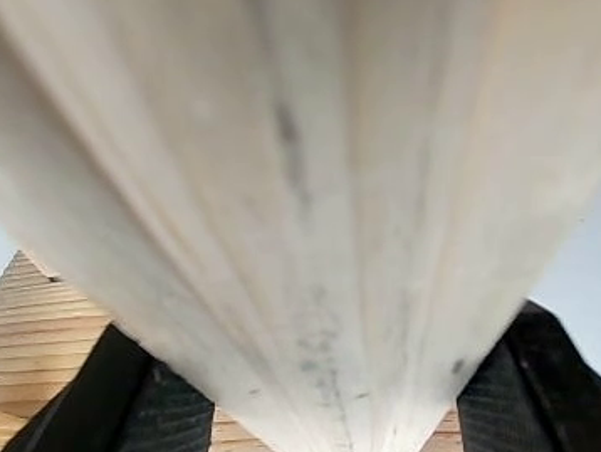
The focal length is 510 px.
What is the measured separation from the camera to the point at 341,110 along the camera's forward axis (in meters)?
0.04

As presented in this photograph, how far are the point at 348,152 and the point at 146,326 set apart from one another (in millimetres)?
35

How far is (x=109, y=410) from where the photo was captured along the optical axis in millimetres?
59

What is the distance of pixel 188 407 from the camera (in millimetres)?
71

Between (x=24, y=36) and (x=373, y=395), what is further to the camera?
(x=373, y=395)

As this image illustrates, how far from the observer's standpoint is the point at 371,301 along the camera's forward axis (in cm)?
5.5

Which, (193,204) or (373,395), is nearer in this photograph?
(193,204)

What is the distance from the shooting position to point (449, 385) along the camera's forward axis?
0.07m

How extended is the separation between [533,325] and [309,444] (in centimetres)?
4.6

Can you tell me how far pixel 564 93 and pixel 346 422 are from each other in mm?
58

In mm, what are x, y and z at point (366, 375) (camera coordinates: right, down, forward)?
(9, 20, 66)

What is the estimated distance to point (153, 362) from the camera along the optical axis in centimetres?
6.5

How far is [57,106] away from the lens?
41 millimetres

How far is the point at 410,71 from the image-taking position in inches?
1.48

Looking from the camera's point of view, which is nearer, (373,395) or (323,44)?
(323,44)

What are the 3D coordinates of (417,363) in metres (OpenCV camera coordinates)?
(0.015, 0.018, 0.066)

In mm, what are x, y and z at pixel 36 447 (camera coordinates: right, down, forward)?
(-30, 25, 57)

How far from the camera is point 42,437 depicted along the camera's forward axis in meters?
0.06

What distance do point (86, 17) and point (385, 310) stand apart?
0.129ft
